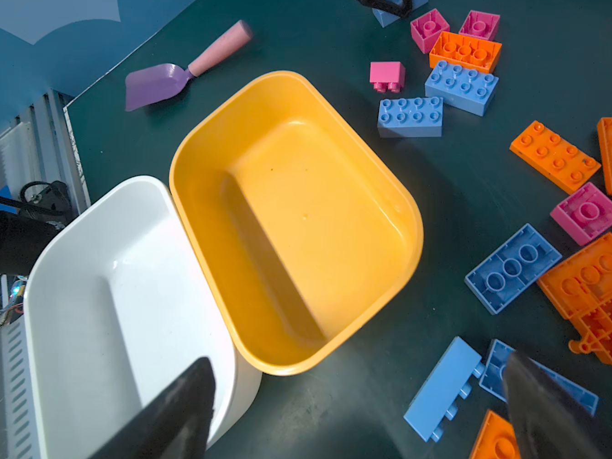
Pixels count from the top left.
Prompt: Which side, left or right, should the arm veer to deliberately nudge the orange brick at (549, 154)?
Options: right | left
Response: right

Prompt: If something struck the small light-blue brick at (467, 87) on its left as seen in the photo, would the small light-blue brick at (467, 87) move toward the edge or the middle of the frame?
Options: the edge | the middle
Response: the edge

